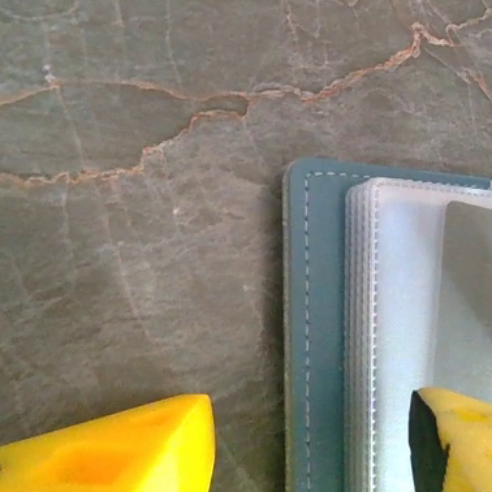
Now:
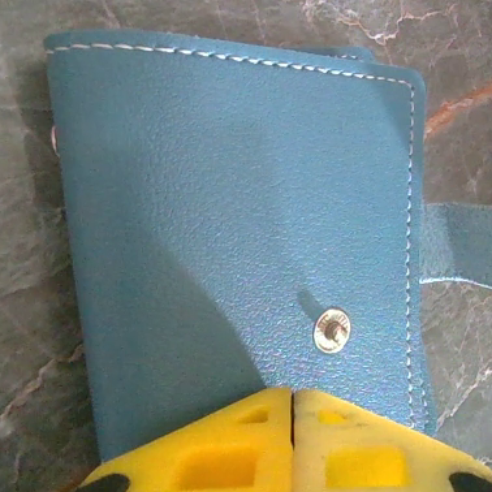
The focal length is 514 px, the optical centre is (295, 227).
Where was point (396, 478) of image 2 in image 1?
on the gripper
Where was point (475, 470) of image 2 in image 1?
on the gripper
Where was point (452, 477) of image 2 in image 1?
on the gripper
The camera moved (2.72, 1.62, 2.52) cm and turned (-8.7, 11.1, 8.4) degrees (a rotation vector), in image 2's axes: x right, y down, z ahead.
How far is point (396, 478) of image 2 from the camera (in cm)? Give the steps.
Same point in image 1: it moves with the camera, so can't triangulate
Depth ≈ 7.0 cm
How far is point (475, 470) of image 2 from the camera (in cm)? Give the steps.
Same point in image 1: it moves with the camera, so can't triangulate
Depth ≈ 6.3 cm
